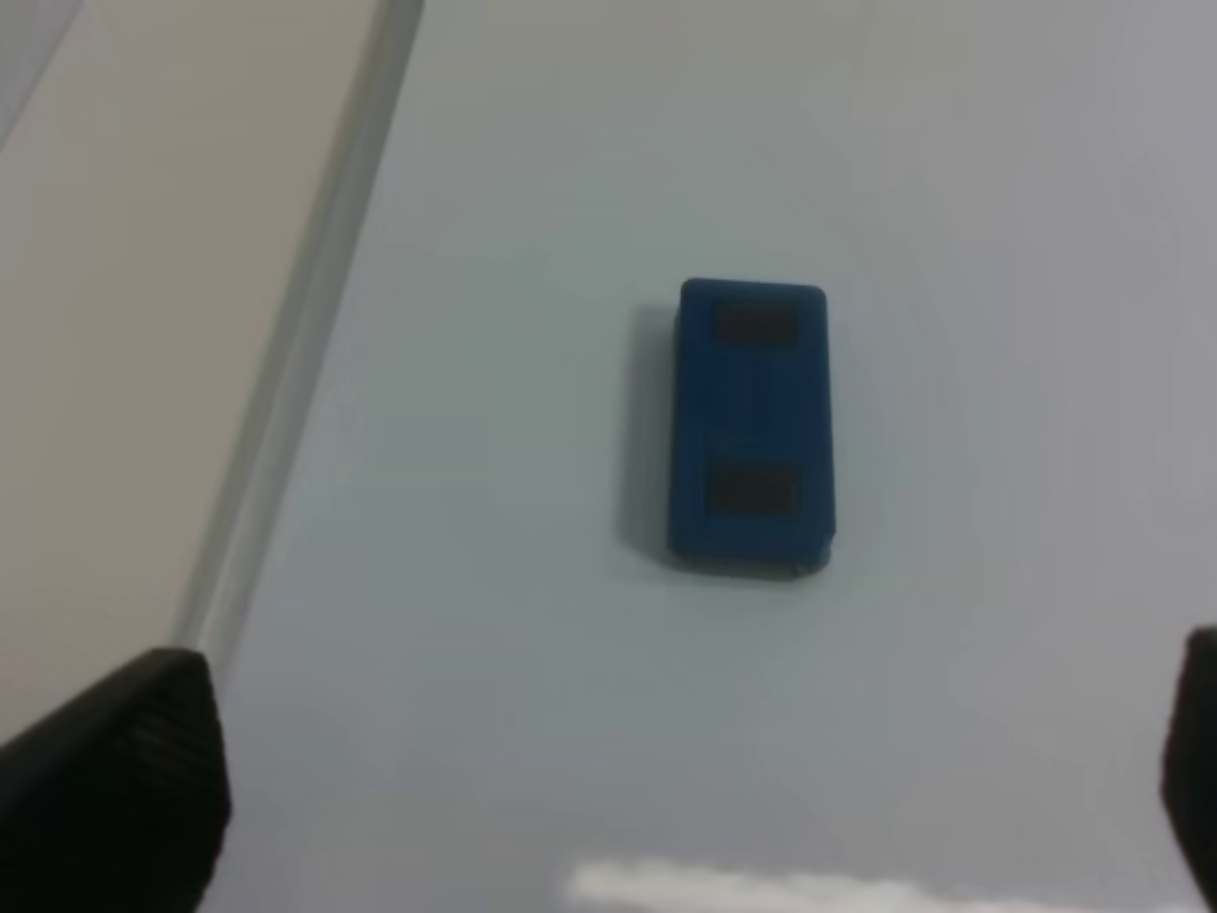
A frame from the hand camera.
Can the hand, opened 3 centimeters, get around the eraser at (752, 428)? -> nope
